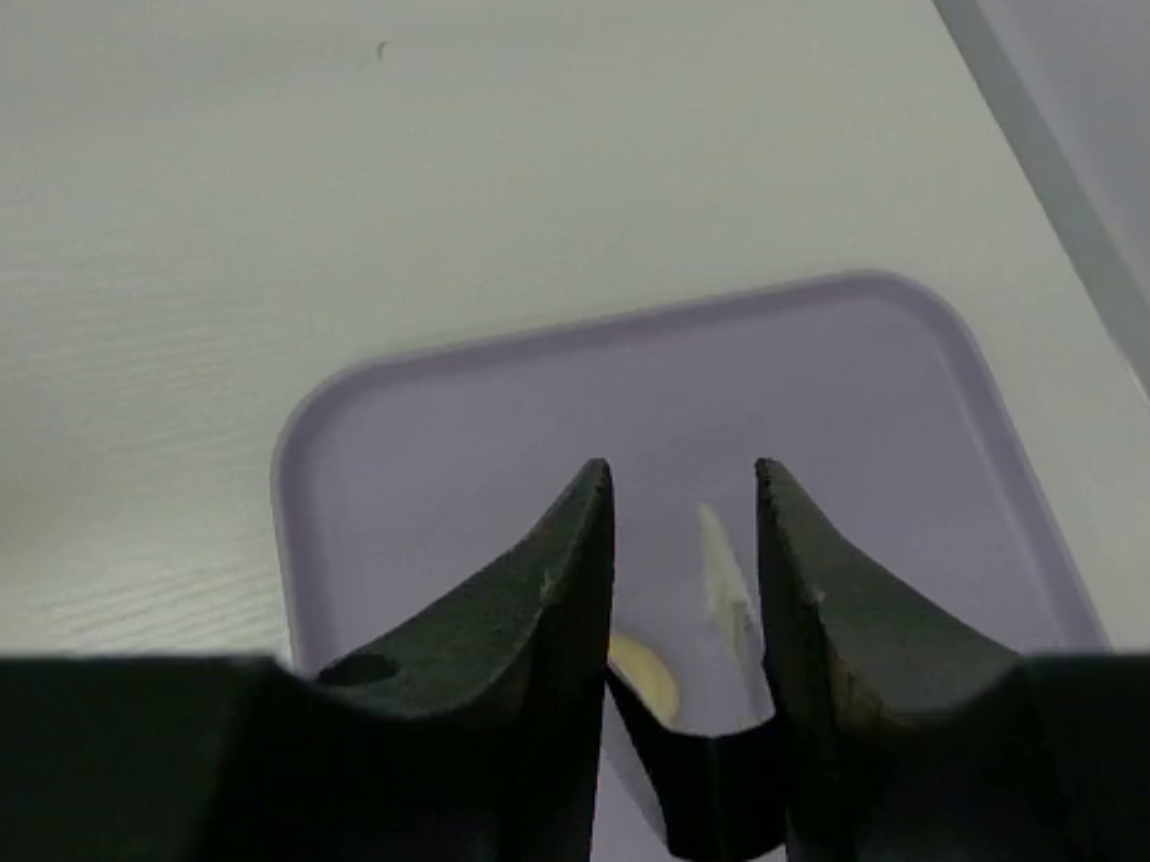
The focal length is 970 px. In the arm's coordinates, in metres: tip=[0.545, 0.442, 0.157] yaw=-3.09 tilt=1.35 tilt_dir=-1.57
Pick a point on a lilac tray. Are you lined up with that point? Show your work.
Lilac tray: at (417, 464)
Spot straight below the gripper: (574, 660)
Offset right in the picture ≈ -0.048 m
Offset up in the picture ≈ 0.054 m
Picture right, in the arm's axes = (cos(yaw), sin(yaw)) = (cos(-3.09), sin(-3.09)) = (-0.999, -0.052)
Picture up, in the arm's axes = (-sin(yaw), cos(yaw)) = (0.052, -0.999)
Move = offset right · picture right + offset up · picture up = -0.048 · (-0.999, -0.052) + 0.054 · (0.052, -0.999) = (0.051, -0.051) m
Goal = tip + move = (0.545, 0.442) + (0.051, -0.051) = (0.596, 0.391) m
Length of the move = √(0.051² + (-0.051)²) = 0.072 m
Lined up (within 0.02 m)? 0.072 ≥ 0.02, so no
